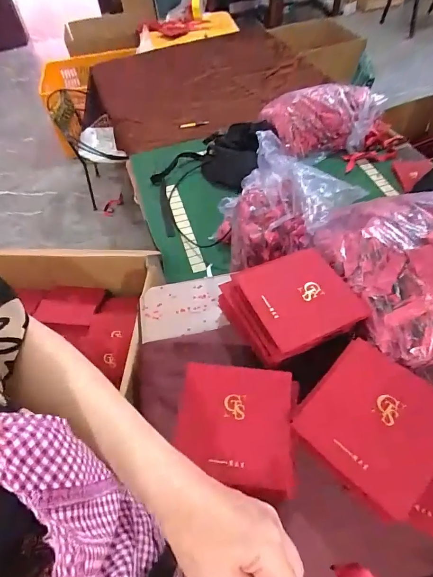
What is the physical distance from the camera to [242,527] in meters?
0.25

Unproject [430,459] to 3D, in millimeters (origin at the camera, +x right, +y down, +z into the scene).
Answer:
(226, 181, 394)

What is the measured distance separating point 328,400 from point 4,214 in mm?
2132

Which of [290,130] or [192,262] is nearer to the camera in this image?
[192,262]

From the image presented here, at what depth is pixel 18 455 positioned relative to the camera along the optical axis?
0.639 ft

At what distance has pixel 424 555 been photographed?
40.4 cm

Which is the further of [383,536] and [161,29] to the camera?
[161,29]

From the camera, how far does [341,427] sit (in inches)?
16.92

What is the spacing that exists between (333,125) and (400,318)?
0.97m

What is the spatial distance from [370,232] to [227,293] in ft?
0.78

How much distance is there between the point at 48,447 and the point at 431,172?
1271 mm

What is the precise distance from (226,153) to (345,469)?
112.2 cm

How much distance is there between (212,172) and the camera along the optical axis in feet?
4.28

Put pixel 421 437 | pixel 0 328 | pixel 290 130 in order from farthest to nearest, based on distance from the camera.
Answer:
pixel 290 130
pixel 421 437
pixel 0 328

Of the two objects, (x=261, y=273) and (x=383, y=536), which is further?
(x=261, y=273)

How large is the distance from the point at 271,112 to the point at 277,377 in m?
1.13

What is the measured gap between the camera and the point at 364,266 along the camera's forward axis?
546 millimetres

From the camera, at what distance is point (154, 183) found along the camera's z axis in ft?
4.23

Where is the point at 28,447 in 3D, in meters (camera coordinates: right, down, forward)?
(-0.101, 0.085, 0.200)

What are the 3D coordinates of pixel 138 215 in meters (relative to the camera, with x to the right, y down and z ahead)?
(-0.439, -0.410, 2.085)

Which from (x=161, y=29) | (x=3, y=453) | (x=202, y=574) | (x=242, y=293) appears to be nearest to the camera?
(x=3, y=453)

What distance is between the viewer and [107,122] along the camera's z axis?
2016 mm

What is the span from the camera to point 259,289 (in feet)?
1.80
